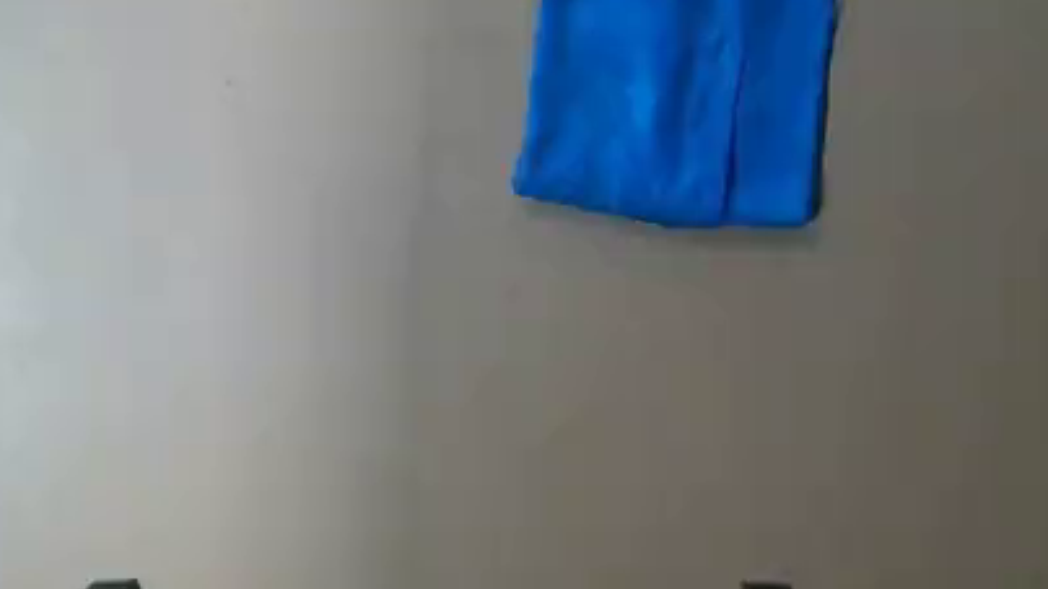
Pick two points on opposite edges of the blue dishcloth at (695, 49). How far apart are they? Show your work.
Actual size ≈ 16.7 cm
Opposite edges: (537, 25), (827, 69)
Size in pixels = sqrt((827 - 537)^2 + (69 - 25)^2) = 293 px
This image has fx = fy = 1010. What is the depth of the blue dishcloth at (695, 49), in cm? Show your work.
Depth = focal length * actual size / size in pixels = 1010 * 16.7 / 293 = 57.6 cm
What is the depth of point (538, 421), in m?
0.609
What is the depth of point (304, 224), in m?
0.597
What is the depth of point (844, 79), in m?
0.576
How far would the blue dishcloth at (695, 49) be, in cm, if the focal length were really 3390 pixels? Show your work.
Depth = focal length * actual size / size in pixels = 3390 * 16.7 / 293 = 193.2 cm
